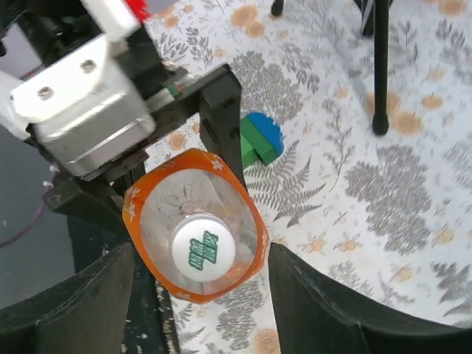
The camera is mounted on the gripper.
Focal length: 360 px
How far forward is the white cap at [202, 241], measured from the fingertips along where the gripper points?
9 millimetres.
